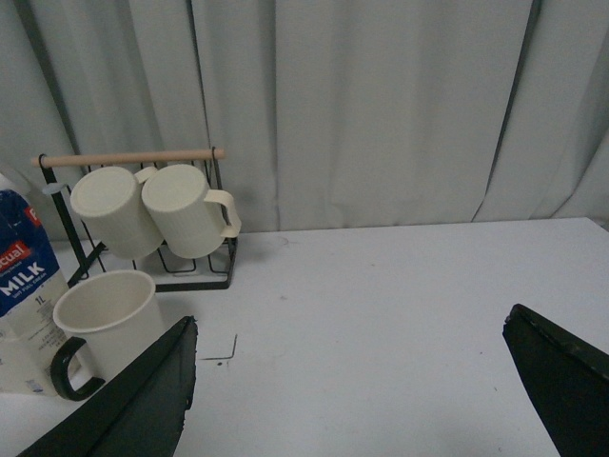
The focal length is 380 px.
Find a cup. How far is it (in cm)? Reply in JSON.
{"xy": [181, 202], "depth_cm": 42.7}
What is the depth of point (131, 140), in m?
0.536
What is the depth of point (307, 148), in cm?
55.3
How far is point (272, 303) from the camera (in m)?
0.500
